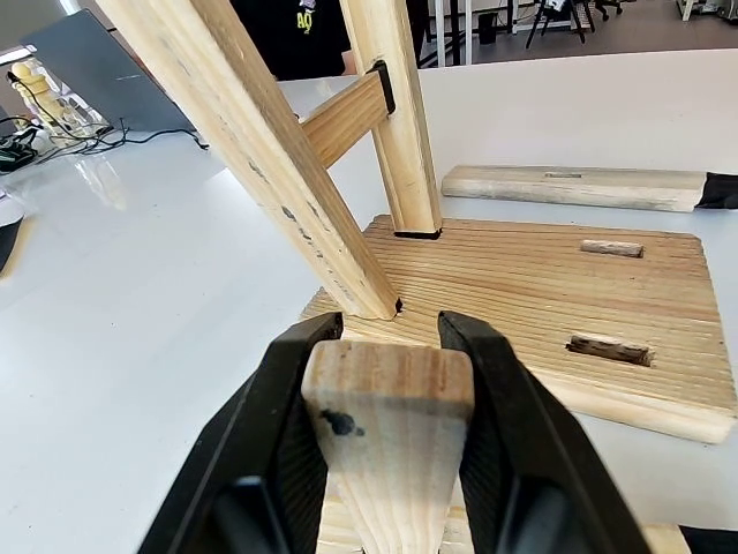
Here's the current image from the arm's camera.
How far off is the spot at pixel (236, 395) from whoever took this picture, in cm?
The depth is 6.4cm.

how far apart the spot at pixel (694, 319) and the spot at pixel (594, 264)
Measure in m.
It comes to 0.060m.

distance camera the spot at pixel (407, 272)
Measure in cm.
Estimated at 25.1cm.

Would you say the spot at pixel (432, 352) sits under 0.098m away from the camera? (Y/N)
Y.

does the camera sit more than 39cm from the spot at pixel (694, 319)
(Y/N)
N.

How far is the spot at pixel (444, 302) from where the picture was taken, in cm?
Depth: 22.2cm.

